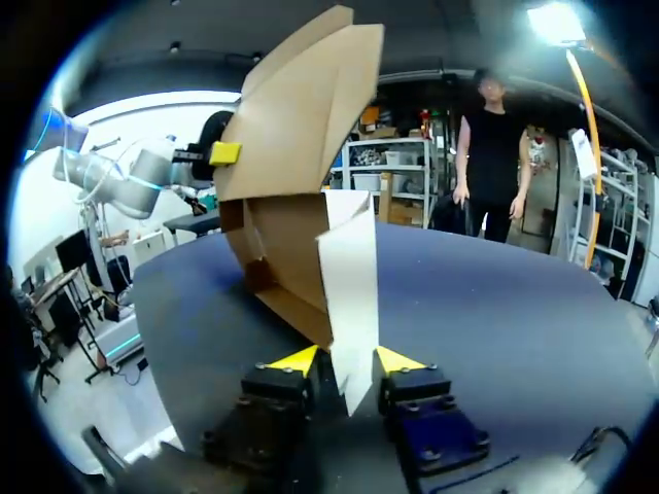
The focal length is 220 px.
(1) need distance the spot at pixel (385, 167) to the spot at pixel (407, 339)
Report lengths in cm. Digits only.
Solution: 267.4
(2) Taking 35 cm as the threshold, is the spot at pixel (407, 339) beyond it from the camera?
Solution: no
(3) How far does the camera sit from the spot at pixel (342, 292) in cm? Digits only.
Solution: 9.3
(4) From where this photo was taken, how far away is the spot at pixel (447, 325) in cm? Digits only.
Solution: 21.6
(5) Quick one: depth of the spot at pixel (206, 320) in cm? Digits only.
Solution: 23.5
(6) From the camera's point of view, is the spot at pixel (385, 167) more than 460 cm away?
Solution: no
